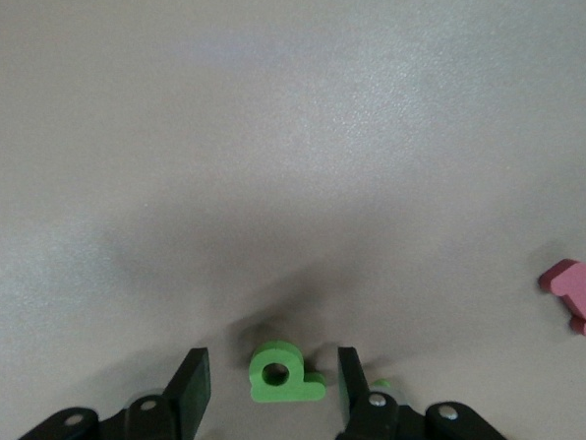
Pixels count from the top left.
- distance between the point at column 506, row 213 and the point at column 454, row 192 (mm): 24
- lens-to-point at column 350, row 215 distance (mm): 159
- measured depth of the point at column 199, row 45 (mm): 153
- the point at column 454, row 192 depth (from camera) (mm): 156
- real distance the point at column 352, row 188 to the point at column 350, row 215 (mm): 11
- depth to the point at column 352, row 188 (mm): 157
